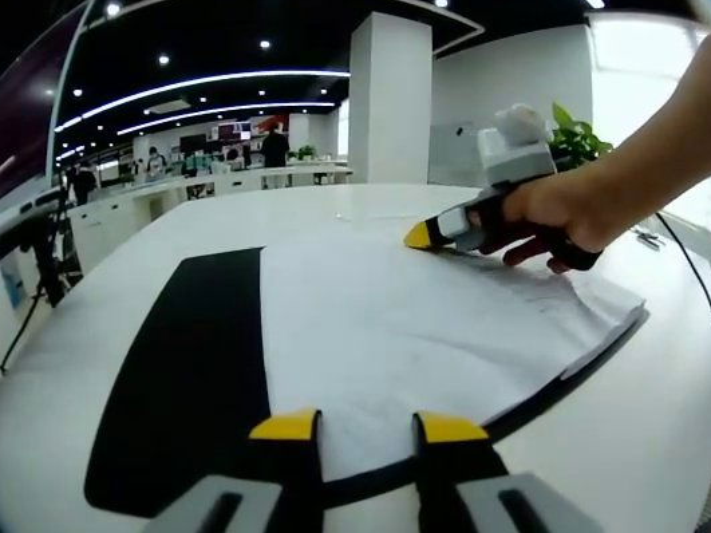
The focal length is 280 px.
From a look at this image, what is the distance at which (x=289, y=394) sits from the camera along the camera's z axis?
130mm

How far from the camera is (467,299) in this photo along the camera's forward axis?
0.210 metres

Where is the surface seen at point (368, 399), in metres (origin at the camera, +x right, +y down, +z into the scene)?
(0.006, 0.065, 0.127)

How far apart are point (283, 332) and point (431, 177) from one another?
3803 millimetres

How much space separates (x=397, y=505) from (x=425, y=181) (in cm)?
324.9

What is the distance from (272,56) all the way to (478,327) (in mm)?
5278

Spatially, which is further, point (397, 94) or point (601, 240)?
point (397, 94)

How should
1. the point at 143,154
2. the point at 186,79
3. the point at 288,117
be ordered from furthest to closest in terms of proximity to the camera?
the point at 288,117 → the point at 143,154 → the point at 186,79

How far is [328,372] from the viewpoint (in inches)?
5.73

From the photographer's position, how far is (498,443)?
0.098 meters

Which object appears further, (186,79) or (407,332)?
(186,79)

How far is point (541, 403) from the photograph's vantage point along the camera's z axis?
116mm

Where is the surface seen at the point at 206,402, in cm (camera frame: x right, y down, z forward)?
(-8.0, 7.0, 12.2)

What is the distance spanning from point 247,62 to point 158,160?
2.529 m

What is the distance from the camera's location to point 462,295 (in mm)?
215

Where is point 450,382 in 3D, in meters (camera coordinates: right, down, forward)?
(0.050, 0.060, 0.133)

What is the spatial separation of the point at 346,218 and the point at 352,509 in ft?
1.496

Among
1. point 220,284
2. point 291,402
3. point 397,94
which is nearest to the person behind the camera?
point 291,402

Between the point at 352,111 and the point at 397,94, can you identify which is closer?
the point at 397,94

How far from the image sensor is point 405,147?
280.1 centimetres

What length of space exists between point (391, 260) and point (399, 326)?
11.6 centimetres

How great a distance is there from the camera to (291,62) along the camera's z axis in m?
4.023

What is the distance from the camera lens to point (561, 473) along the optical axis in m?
0.074
